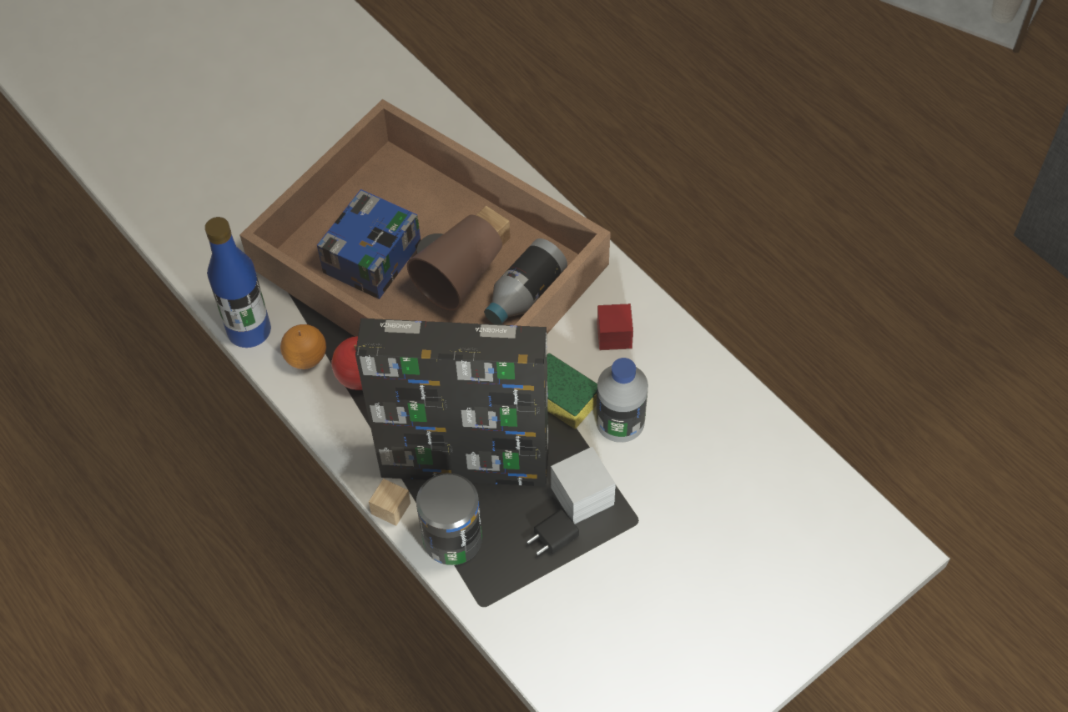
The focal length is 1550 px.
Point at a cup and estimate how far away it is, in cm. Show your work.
Location: (455, 262)
Endpoints: (423, 294), (491, 226)
Size in the image = √((491 - 423)² + (294 - 226)²) = 96 px
Physical size ≈ 13.2 cm
Distance = focal length · physical size / size in the image = 1550 · 13.2 / 96 = 213.1 cm
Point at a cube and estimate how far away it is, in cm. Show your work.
Location: (615, 327)
Endpoints: (614, 304), (616, 348)
Size in the image = √((616 - 614)² + (348 - 304)²) = 44 px
Physical size ≈ 5.9 cm
Distance = focal length · physical size / size in the image = 1550 · 5.9 / 44 = 207.8 cm
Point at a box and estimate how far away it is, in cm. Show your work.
Location: (369, 243)
Endpoints: (341, 281), (397, 206)
Size in the image = √((397 - 341)² + (281 - 206)²) = 94 px
Physical size ≈ 12.7 cm
Distance = focal length · physical size / size in the image = 1550 · 12.7 / 94 = 209.4 cm
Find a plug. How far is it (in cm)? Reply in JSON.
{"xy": [555, 532], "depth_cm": 191.1}
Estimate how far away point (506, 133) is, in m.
3.359
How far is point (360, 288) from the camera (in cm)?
212.5
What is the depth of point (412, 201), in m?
2.210
